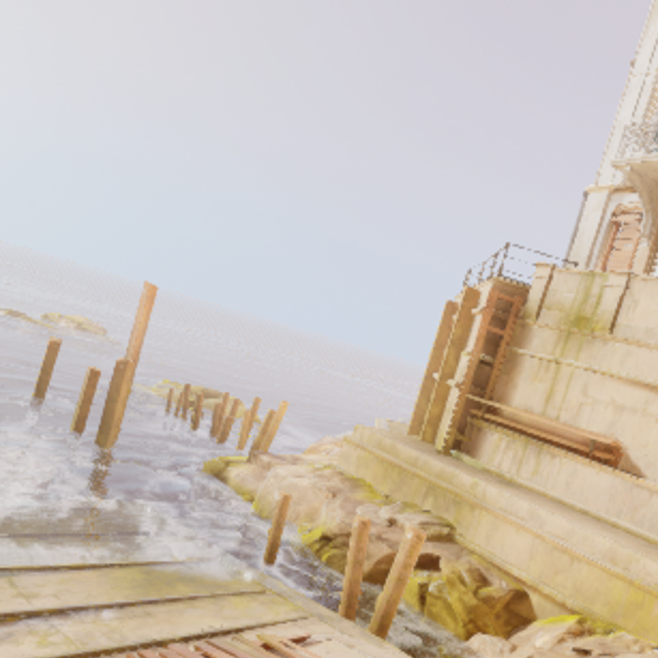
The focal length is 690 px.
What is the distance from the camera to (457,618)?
513 inches

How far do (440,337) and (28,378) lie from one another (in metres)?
21.2

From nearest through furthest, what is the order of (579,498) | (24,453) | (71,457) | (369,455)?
(579,498), (369,455), (24,453), (71,457)

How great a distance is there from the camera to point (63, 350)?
4897cm

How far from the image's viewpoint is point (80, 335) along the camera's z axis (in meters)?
55.2

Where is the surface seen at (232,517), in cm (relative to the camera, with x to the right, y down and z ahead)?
(-262, 534, 1880)

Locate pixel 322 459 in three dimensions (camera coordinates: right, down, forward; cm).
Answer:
(-14, 448, 2253)

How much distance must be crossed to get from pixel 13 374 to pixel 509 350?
2600cm

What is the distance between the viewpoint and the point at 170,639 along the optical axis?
972 centimetres

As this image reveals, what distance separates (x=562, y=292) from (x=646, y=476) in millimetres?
5515

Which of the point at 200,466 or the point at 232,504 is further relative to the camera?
the point at 200,466

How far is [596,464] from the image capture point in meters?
14.9

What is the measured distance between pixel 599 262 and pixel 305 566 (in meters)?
14.8

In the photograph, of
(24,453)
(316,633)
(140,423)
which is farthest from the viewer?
(140,423)

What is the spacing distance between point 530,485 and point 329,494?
5.08 metres

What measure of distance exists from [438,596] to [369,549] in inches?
81.3

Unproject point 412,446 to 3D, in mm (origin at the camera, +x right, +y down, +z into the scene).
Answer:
(2337, 3322, 18357)

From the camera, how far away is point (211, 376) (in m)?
59.0

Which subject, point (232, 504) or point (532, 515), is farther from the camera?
point (232, 504)

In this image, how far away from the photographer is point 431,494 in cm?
1652

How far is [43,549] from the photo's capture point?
500 inches

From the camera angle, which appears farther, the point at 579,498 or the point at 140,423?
the point at 140,423

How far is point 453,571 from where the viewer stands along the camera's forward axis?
44.5 ft
